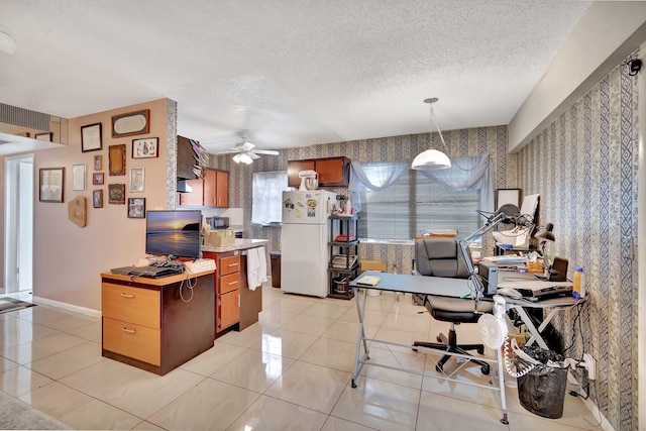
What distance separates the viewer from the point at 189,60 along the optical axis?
2492mm

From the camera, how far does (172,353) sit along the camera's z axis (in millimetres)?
2482

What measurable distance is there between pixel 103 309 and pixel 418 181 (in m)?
4.55

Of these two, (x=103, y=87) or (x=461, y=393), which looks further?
(x=103, y=87)

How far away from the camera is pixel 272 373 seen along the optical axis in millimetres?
2443

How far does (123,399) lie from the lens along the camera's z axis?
2.10 metres

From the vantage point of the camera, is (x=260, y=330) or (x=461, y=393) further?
(x=260, y=330)

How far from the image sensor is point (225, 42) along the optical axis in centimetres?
224

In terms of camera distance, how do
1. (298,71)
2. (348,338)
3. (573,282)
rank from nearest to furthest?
(573,282), (298,71), (348,338)

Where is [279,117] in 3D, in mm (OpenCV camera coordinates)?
(-610, -1359, 4008)

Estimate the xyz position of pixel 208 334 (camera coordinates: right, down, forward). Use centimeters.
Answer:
(-114, 118, 286)

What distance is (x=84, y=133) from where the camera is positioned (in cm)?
384

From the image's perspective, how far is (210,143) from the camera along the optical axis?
5492 millimetres

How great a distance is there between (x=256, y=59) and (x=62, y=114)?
3.22m

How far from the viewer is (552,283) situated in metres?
2.20

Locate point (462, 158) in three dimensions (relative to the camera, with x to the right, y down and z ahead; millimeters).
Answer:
(2238, -905, 4621)

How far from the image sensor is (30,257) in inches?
197

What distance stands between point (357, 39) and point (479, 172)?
10.4ft

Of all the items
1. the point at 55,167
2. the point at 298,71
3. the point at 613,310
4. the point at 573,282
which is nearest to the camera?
the point at 613,310

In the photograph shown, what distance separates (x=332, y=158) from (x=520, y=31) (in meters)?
3.32

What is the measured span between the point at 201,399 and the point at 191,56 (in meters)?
2.71

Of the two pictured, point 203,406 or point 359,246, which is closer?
point 203,406

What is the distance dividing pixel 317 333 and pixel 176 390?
1518mm
